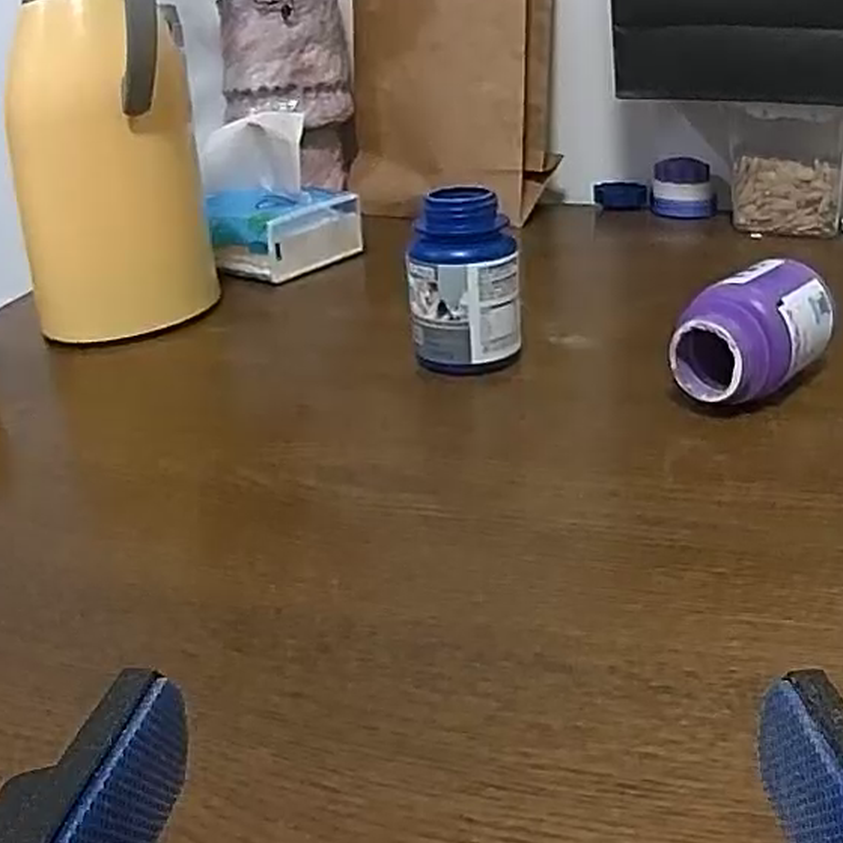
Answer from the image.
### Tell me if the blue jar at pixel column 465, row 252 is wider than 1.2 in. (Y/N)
Y

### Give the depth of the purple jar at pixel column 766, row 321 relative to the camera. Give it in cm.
43.8 cm

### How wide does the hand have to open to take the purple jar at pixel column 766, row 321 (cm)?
6.0 cm

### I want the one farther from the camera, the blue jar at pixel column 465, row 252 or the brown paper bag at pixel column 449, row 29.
the brown paper bag

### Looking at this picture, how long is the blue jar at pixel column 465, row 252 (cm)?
10.3 cm

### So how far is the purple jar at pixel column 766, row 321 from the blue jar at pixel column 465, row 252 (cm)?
16.4 cm

